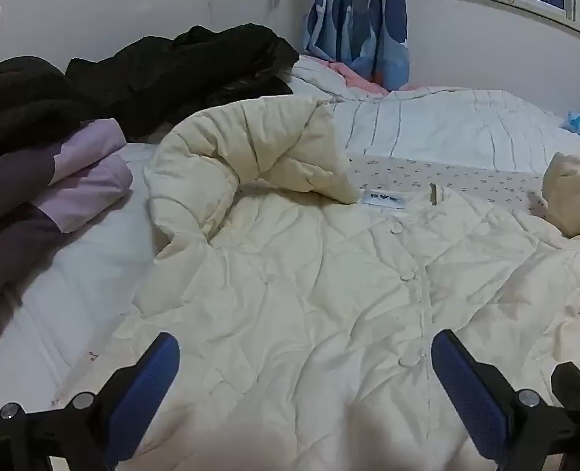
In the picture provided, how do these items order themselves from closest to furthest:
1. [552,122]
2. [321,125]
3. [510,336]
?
[510,336] → [321,125] → [552,122]

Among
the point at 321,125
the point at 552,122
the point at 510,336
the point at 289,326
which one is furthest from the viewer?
the point at 552,122

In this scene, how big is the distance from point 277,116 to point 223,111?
0.071m

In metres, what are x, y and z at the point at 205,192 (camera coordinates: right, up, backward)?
(-0.100, 0.051, -0.352)

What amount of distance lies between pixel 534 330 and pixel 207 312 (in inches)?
12.84

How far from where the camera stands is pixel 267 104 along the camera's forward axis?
0.387m

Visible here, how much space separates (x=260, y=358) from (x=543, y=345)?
0.286 meters

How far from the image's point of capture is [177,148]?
0.348m

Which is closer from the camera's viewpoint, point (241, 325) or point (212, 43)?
point (241, 325)

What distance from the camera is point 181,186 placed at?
32.6 cm

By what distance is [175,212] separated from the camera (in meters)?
0.306

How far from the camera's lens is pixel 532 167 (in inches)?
20.20

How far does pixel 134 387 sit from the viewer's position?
0.250 ft

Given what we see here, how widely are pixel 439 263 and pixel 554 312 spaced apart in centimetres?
15.6

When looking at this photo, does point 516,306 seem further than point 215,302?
No

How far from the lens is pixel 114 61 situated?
509 millimetres

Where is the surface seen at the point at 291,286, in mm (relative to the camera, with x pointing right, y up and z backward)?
(2, -56, -334)

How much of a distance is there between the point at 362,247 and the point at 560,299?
0.827ft

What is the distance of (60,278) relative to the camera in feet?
0.839

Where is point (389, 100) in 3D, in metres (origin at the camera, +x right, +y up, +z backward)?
(0.271, 0.377, -0.760)

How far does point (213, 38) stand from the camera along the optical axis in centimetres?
50.2

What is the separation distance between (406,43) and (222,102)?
0.644 meters
